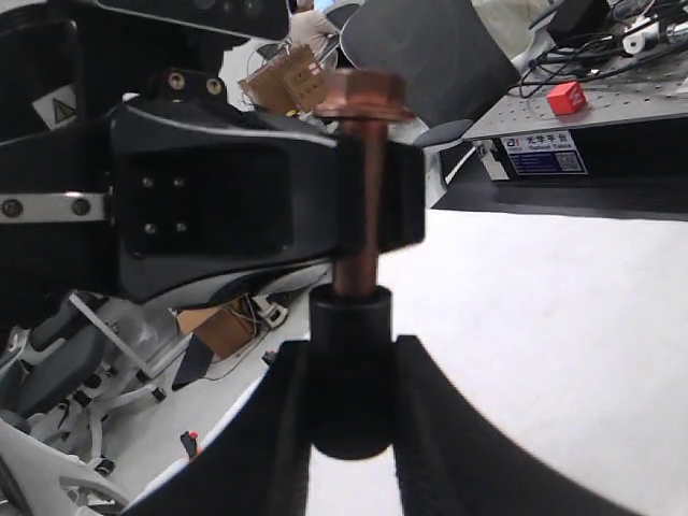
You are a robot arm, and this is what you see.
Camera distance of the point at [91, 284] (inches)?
5.2 in.
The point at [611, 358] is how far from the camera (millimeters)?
Around 416 mm.
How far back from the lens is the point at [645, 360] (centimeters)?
I'd say 39.8 cm.
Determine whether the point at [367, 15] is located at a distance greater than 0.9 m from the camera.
yes
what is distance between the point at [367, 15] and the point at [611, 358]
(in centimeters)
About 133.4 cm, straight-line.
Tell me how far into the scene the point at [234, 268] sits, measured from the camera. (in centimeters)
The point at [234, 268] sits about 11.7 cm away.
